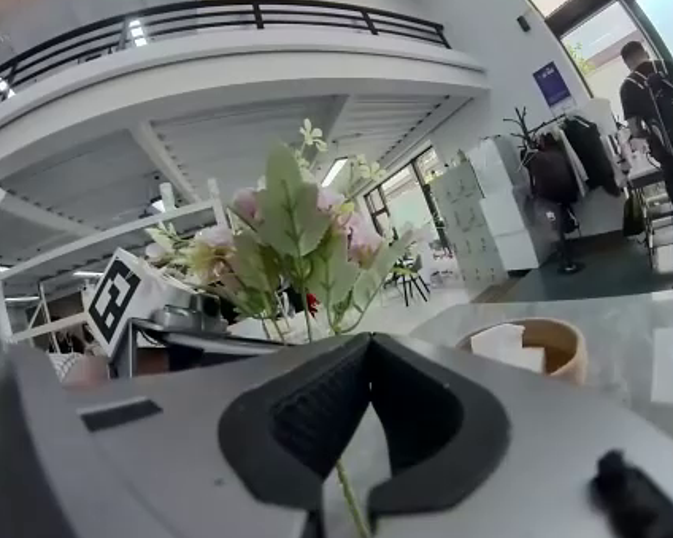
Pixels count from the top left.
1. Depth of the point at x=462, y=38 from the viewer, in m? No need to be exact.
2.08 meters.
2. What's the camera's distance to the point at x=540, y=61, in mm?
1448 millimeters.
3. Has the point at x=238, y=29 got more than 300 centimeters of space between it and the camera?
No.
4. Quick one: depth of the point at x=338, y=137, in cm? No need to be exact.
327 centimeters.
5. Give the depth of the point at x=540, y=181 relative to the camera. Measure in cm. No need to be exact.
163 centimeters.
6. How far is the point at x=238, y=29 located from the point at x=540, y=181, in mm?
3289 millimeters.
